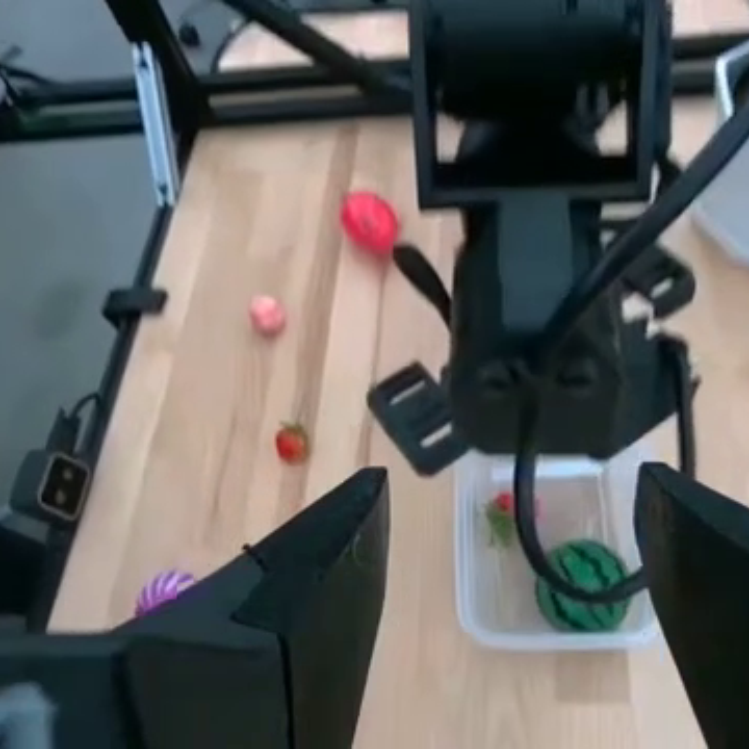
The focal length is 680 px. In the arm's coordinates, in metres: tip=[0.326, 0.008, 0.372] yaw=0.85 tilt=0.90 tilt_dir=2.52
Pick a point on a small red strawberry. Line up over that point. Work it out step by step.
Small red strawberry: at (292, 437)
Spot straight below the gripper: (540, 707)
Offset right in the picture ≈ -0.179 m
Offset up in the picture ≈ 0.192 m
Picture right, in the arm's axes = (cos(yaw), sin(yaw)) = (cos(0.85), sin(0.85)) = (0.660, 0.751)
Picture up, in the arm's axes = (-sin(yaw), cos(yaw)) = (-0.751, 0.660)
Move = offset right * picture right + offset up * picture up = -0.179 * (0.660, 0.751) + 0.192 * (-0.751, 0.660) = (-0.262, -0.008) m
Goal = tip + move = (0.326, 0.008) + (-0.262, -0.008) = (0.064, 0.000) m
Distance to move = sqrt((-0.262)^2 + (-0.008)^2) = 0.262 m
Lined up already (within 0.02 m)? 0.262 >= 0.02, so no
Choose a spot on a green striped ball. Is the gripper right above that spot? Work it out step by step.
Green striped ball: at (589, 564)
Spot straight below the gripper: (540, 707)
Offset right in the picture ≈ 0.036 m
Offset up in the picture ≈ 0.077 m
Picture right, in the arm's axes = (cos(yaw), sin(yaw)) = (cos(0.85), sin(0.85)) = (0.660, 0.751)
Picture up, in the arm's axes = (-sin(yaw), cos(yaw)) = (-0.751, 0.660)
Move = offset right * picture right + offset up * picture up = 0.036 * (0.660, 0.751) + 0.077 * (-0.751, 0.660) = (-0.034, 0.078) m
Goal = tip + move = (0.326, 0.008) + (-0.034, 0.078) = (0.292, 0.086) m
Distance to move = sqrt((-0.034)^2 + 0.078^2) = 0.085 m
Lined up (within 0.02 m)? 0.085 >= 0.02, so no
